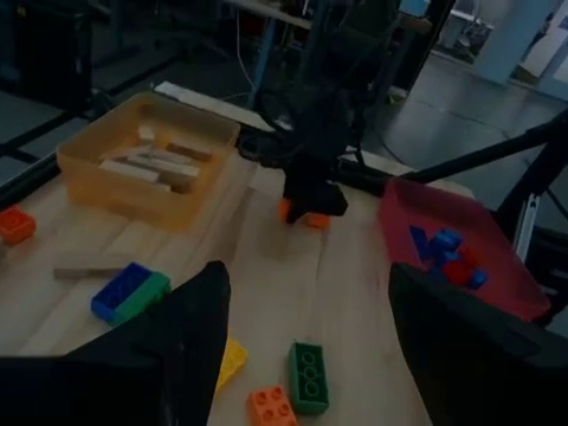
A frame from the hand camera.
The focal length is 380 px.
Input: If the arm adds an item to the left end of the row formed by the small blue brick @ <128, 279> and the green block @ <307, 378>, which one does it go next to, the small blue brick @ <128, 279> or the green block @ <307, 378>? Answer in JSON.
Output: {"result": "the small blue brick"}
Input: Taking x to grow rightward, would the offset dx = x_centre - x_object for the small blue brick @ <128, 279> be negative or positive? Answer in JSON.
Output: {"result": "positive"}
